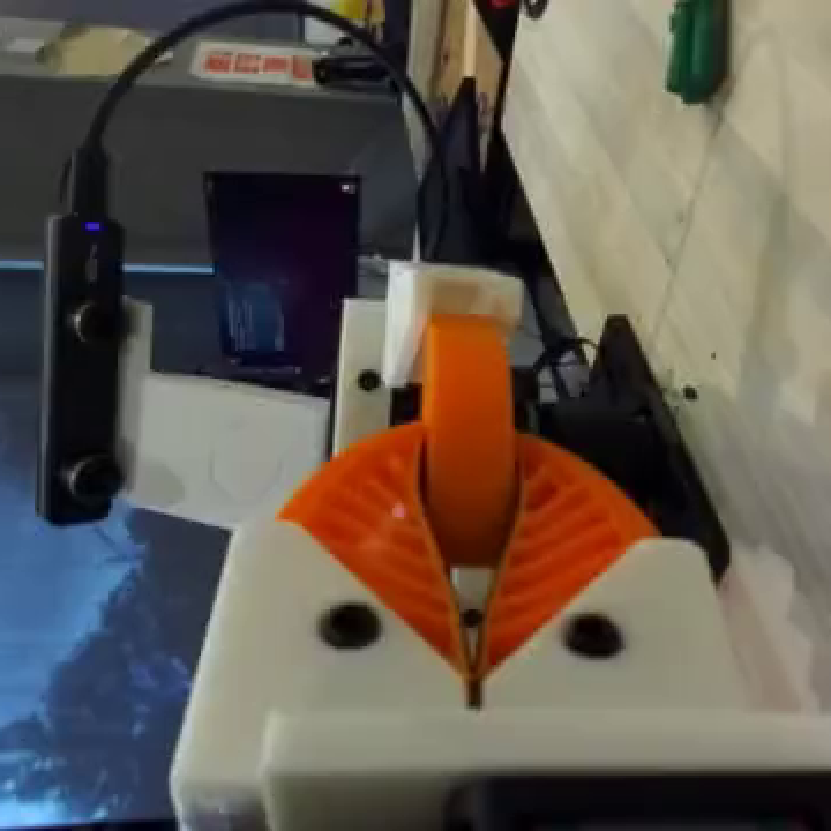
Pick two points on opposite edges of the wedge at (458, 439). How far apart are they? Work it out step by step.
Real span ≈ 2.0 cm
Edge pixels: (425, 439), (518, 439)
Span in pixels = 518 − 425 = 93 px
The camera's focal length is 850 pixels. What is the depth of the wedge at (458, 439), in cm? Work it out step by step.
Distance from the camera = focal length × real span / span in pixels = 850 × 2.0 / 93 = 18.3 cm
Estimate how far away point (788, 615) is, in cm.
36.4
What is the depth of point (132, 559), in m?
2.899
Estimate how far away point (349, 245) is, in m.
2.056
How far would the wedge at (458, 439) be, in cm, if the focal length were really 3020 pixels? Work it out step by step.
Distance from the camera = focal length × real span / span in pixels = 3020 × 2.0 / 93 = 64.9 cm
